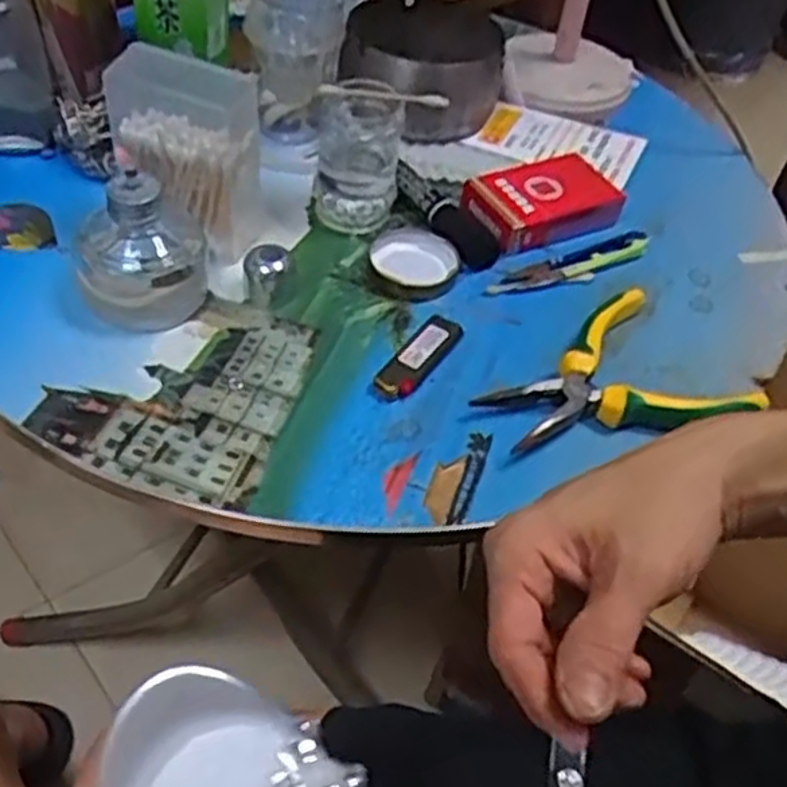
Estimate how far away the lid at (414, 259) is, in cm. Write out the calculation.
Edges: (368, 259), (459, 259)
Physical size across the line of sight ≈ 5.6 cm
Size in pixels = 459 - 368 = 91 px
Focal length ≈ 910 px
Depth = focal length * physical size / size in pixels = 910 * 5.6 / 91 = 56.0 cm
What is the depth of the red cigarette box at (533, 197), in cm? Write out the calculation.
Edges: (477, 219), (612, 183)
Physical size across the line of sight ≈ 8.9 cm
Size in pixels = sqrt((612 - 477)^2 + (219 - 183)^2) = 140 px
Depth = focal length * physical size / size in pixels = 910 * 8.9 / 140 = 57.9 cm
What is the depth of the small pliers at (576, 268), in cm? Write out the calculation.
Edges: (487, 293), (649, 240)
Physical size across the line of sight ≈ 10.5 cm
Size in pixels = sqrt((649 - 487)^2 + (293 - 240)^2) = 170 px
Depth = focal length * physical size / size in pixels = 910 * 10.5 / 170 = 56.2 cm
